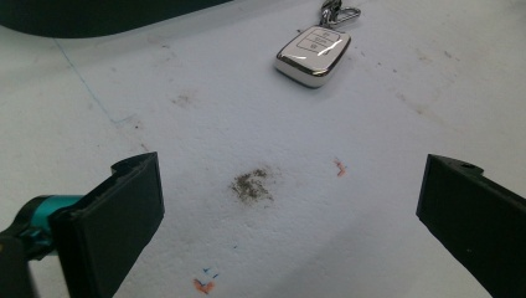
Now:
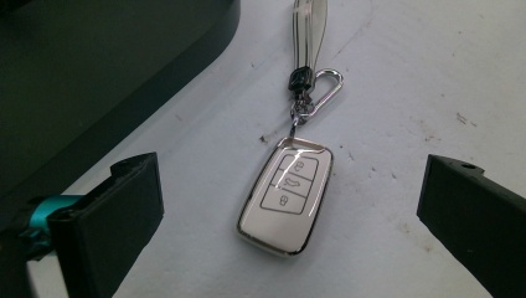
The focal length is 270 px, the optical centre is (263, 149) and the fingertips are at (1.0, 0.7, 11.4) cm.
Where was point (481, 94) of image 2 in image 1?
[464, 46]
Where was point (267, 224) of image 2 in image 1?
[300, 54]
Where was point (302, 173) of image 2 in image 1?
[328, 38]
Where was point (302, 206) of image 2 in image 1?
[326, 51]
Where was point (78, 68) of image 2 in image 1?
out of view
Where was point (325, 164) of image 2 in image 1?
[345, 41]
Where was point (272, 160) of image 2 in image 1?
[306, 32]
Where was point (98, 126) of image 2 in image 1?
out of view
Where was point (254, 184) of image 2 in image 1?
[293, 39]
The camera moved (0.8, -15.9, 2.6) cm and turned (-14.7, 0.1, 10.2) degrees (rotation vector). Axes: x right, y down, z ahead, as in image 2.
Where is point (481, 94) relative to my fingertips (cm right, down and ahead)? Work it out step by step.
Match in image 1: (464, 46)
Lens distortion: small
With the camera's turn undone = (464, 46) rotated by (14.7, -0.1, -10.2) degrees = (466, -86)
Shift in y = -86 - 94 = -180 px
Pixels from centre = -86 - 149 = -235 px
Depth = (focal length · move down - pixels from centre · move ahead) / shift = (270 · (-15.9) - (-235) · 2.6) / (-180) = (-4293 - (-611)) / (-180) = -3682 / (-180) = 20.5 cm
Right of the camera ≈ 16.8 cm
Down from the camera ≈ -4.1 cm
Offset = (right, down, depth) - fingertips = (16.8, -4.1, 20.5) - (1.0, 0.7, 11.4) = (15.8, -4.8, 9.1) cm
Would the fingertips close on that exact spot? no
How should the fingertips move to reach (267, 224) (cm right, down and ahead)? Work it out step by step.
Match in image 1: (300, 54)
Lens distortion: small
With the camera's turn undone = (300, 54) rotated by (14.7, -0.1, -10.2) degrees = (278, -39)
Shift in y = -39 - 224 = -263 px
Pixels from centre = -39 - 149 = -188 px
Depth = (focal length · move down - pixels from centre · move ahead) / shift = (270 · (-15.9) - (-188) · 2.6) / (-263) = (-4293 - (-488.8)) / (-263) = -3804.2 / (-263) = 14.5 cm
Right of the camera = (x - centre x) · depth / focal length = (267 - 263) · 14.5 / 270 = 0.2 cm
Down from the camera = (y - centre y) · depth / focal length = (224 - 149) · 14.5 / 270 = 4.0 cm
Offset = (right, down, depth) - fingertips = (0.2, 4.0, 14.5) - (1.0, 0.7, 11.4) = (-0.8, 3.3, 3.1) cm
Would the fingertips close on that exact spot? no
